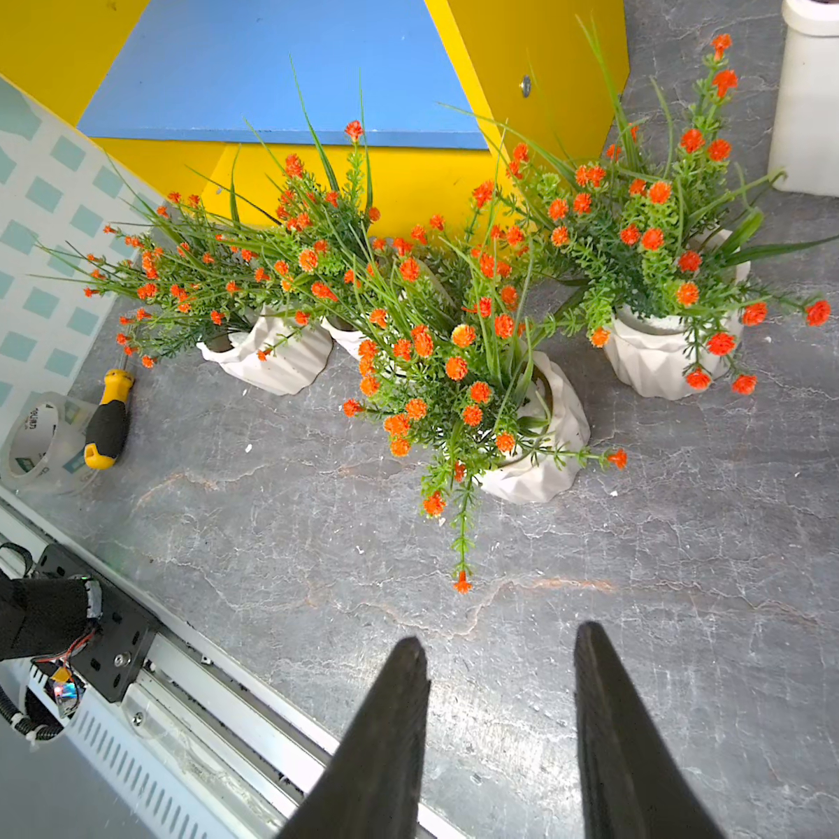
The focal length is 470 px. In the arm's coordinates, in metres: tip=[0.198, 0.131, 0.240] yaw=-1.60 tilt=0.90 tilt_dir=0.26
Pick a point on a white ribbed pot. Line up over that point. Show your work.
White ribbed pot: at (647, 347)
Going straight down, the gripper lands at: (617, 632)
Gap right in the picture ≈ 0.039 m
Gap up in the picture ≈ 0.141 m
Picture right, in the arm's axes = (cos(yaw), sin(yaw)) = (cos(-1.60), sin(-1.60)) = (-0.029, -1.000)
Picture up, in the arm's axes = (-sin(yaw), cos(yaw)) = (1.000, -0.029)
Move = gap right · picture right + gap up · picture up = 0.039 · (-0.029, -1.000) + 0.141 · (1.000, -0.029) = (0.140, -0.043) m
Target = tip + move = (0.198, 0.131) + (0.140, -0.043) = (0.338, 0.088) m
Length of the move = √(0.140² + (-0.043)²) = 0.146 m
Lined up to begin with (within 0.02 m)? 0.146 ≥ 0.02, so no
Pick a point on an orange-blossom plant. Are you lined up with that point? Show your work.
Orange-blossom plant: at (456, 391)
Going straight down, the gripper lands at: (617, 632)
Gap right in the picture ≈ -0.048 m
Gap up in the picture ≈ 0.100 m
Picture right, in the arm's axes = (cos(yaw), sin(yaw)) = (cos(-1.60), sin(-1.60)) = (-0.029, -1.000)
Picture up, in the arm's axes = (-sin(yaw), cos(yaw)) = (1.000, -0.029)
Move = gap right · picture right + gap up · picture up = -0.048 · (-0.029, -1.000) + 0.100 · (1.000, -0.029) = (0.101, 0.045) m
Target = tip + move = (0.198, 0.131) + (0.101, 0.045) = (0.299, 0.176) m
Length of the move = √(0.101² + 0.045²) = 0.111 m
Lined up (within 0.02 m)? 0.111 ≥ 0.02, so no
